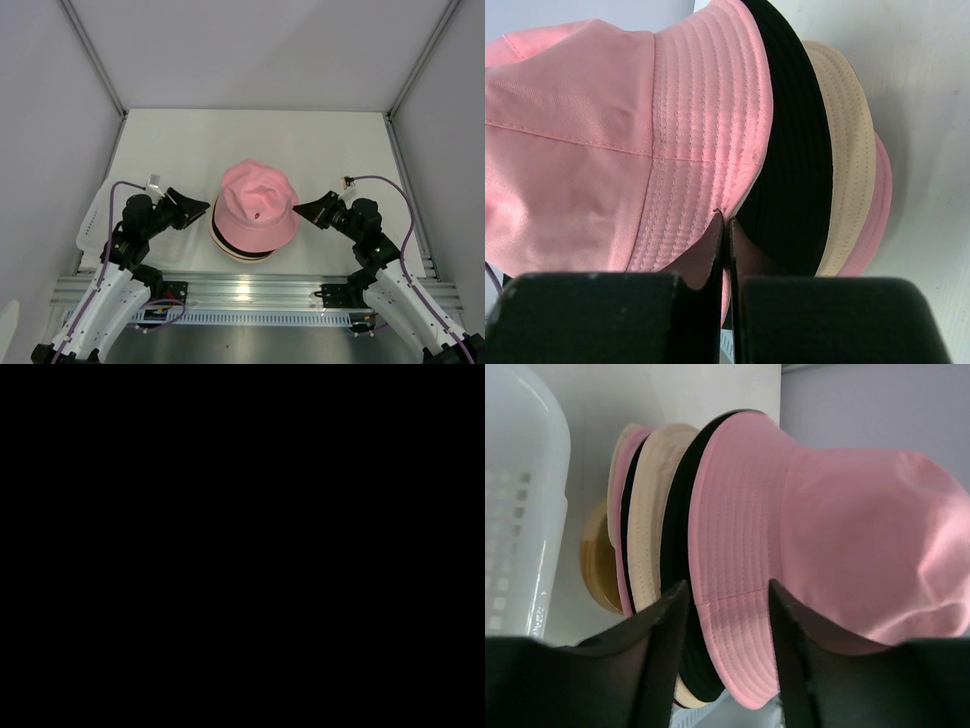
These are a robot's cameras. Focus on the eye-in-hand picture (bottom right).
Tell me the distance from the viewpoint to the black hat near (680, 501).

205 millimeters

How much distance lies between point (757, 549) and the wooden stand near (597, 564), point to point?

208 millimeters

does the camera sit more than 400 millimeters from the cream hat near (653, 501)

nope

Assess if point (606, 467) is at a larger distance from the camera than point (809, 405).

nope

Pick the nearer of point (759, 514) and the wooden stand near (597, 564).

point (759, 514)

